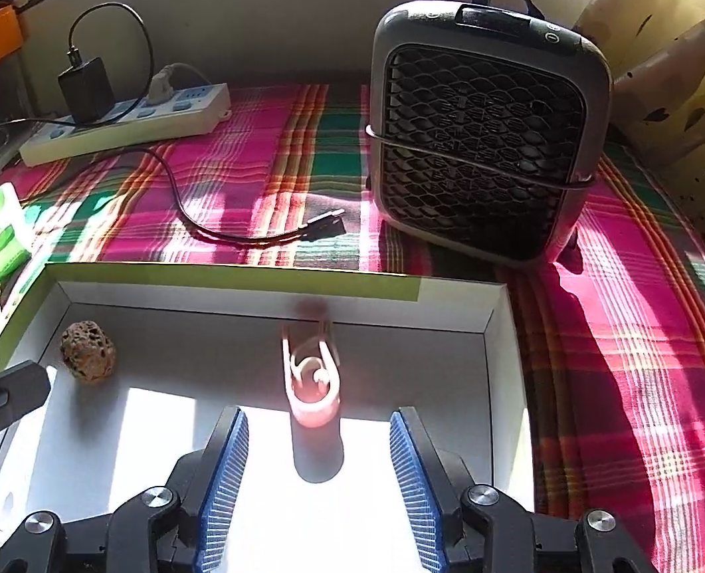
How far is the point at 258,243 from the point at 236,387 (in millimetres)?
95

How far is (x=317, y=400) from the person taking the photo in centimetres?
15.4

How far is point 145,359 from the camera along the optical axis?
18.2 cm

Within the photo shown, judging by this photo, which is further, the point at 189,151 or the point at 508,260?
the point at 189,151

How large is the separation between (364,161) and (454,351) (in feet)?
0.585

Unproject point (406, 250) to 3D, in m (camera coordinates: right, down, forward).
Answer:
(0.030, -0.020, 0.228)

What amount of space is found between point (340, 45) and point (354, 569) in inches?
19.96

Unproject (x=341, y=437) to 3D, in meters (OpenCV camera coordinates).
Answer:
(-0.004, 0.061, 0.158)

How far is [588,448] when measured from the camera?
0.152m

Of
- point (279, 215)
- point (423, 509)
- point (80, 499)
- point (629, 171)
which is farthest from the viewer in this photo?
point (629, 171)

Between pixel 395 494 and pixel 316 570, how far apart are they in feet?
0.138

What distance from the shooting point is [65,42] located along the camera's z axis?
0.409m

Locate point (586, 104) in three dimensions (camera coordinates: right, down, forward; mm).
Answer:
(99, -77, 139)

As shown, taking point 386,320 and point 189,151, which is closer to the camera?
point 386,320

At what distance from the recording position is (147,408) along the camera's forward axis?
16.4 centimetres

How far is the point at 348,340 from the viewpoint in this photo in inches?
7.46

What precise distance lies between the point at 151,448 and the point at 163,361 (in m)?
0.046

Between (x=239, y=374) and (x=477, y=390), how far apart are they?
10.7 cm

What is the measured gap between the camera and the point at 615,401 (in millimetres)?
167

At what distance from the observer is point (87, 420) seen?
15.8cm

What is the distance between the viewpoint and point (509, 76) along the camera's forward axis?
0.147 meters

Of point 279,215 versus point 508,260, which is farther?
point 279,215

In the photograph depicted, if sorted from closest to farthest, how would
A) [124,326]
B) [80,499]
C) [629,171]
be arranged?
[80,499], [124,326], [629,171]
